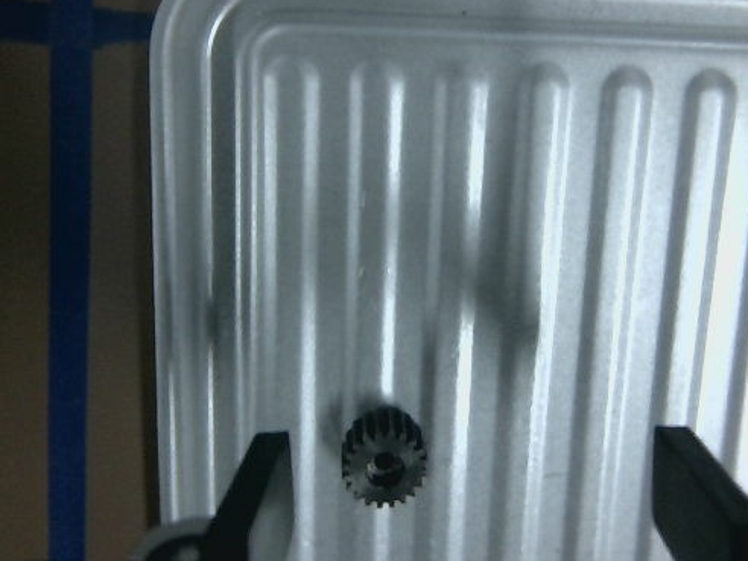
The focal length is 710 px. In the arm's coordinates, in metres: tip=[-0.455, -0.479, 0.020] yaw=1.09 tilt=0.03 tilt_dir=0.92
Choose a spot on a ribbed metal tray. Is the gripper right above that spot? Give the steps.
Ribbed metal tray: pixel (554, 199)
Going straight down, the gripper lands at: (459, 409)
Gap right in the picture ≈ 0.024 m
Gap up in the picture ≈ 0.055 m
Picture right, in the arm's axes = (cos(yaw), sin(yaw)) = (cos(1.09), sin(1.09)) = (0.462, 0.887)
Picture up, in the arm's axes = (-sin(yaw), cos(yaw)) = (-0.887, 0.462)
Move = gap right × picture right + gap up × picture up = 0.024 × (0.462, 0.887) + 0.055 × (-0.887, 0.462) = (-0.038, 0.047) m
Goal = tip + move = (-0.455, -0.479) + (-0.038, 0.047) = (-0.493, -0.432) m
Distance to move = √((-0.038)² + 0.047²) = 0.060 m
Lined up (within 0.02 m)? 0.060 ≥ 0.02, so no
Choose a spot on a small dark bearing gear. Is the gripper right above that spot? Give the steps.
Small dark bearing gear: pixel (385, 455)
Going straight down, the gripper lands at: (459, 409)
Gap right in the picture ≈ -0.020 m
Gap up in the picture ≈ -0.008 m
Picture right, in the arm's axes = (cos(yaw), sin(yaw)) = (cos(1.09), sin(1.09)) = (0.462, 0.887)
Picture up, in the arm's axes = (-sin(yaw), cos(yaw)) = (-0.887, 0.462)
Move = gap right × picture right + gap up × picture up = -0.020 × (0.462, 0.887) + (-0.008) × (-0.887, 0.462) = (-0.002, -0.021) m
Goal = tip + move = (-0.455, -0.479) + (-0.002, -0.021) = (-0.457, -0.500) m
Distance to move = √((-0.002)² + (-0.021)²) = 0.021 m
Lined up (within 0.02 m)? 0.021 ≥ 0.02, so no
